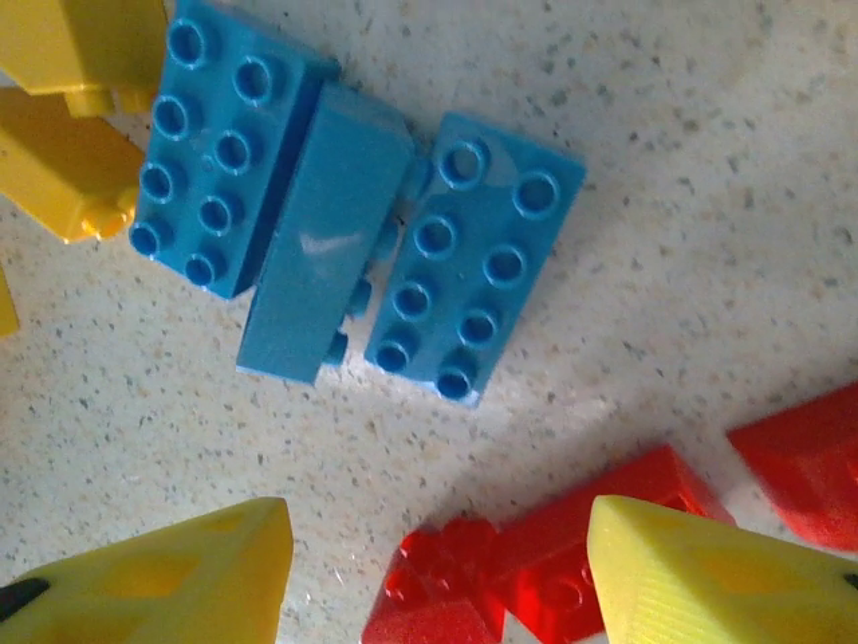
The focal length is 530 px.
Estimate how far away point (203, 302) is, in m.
0.16
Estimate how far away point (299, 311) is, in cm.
11.8
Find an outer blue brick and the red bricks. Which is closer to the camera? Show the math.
Outer blue brick: at (476, 269), depth ≈ 11.6 cm
Red bricks: at (536, 556), depth ≈ 14.5 cm
Compare the depths: 11.6 < 14.5
Closer: outer blue brick
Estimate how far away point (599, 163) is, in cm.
12.0
